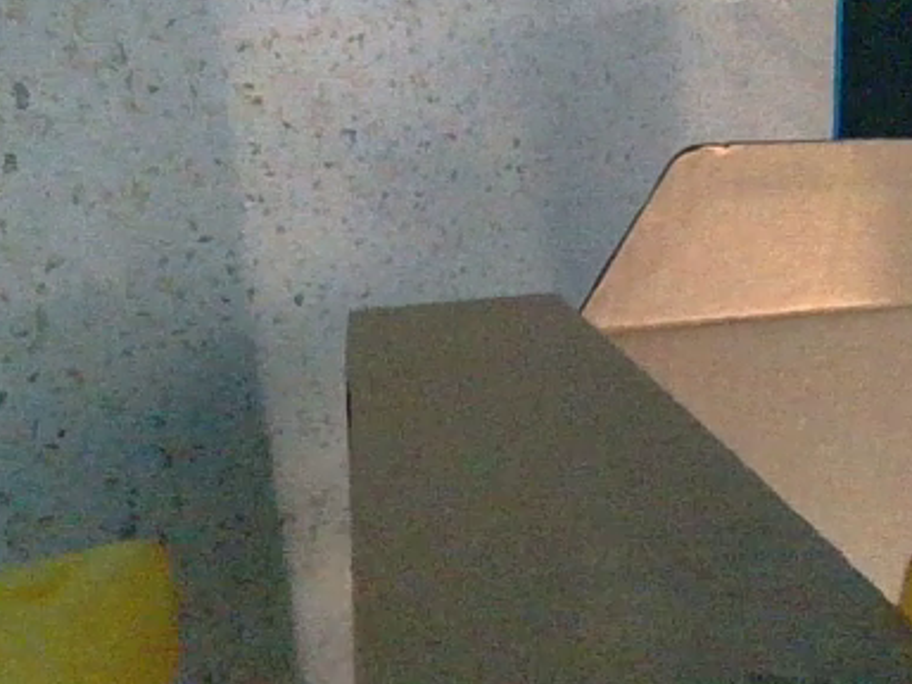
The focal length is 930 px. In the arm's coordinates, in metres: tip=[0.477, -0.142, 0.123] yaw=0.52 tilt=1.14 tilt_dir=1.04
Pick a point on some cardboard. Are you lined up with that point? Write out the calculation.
Cardboard: at (602, 625)
Going straight down, the gripper lands at: (532, 597)
Gap right in the picture ≈ -0.004 m
Gap up in the picture ≈ 0.000 m
Picture right, in the arm's axes = (cos(yaw), sin(yaw)) = (cos(0.52), sin(0.52)) = (0.868, 0.497)
Picture up, in the arm's axes = (-sin(yaw), cos(yaw)) = (-0.497, 0.868)
Move = gap right × picture right + gap up × picture up = -0.004 × (0.868, 0.497) + 0.000 × (-0.497, 0.868) = (-0.003, -0.002) m
Target = tip + move = (0.477, -0.142) + (-0.003, -0.002) = (0.474, -0.144) m
Length of the move = √((-0.003)² + (-0.002)²) = 0.004 m
Lined up (within 0.02 m)? 0.004 < 0.02, so yes
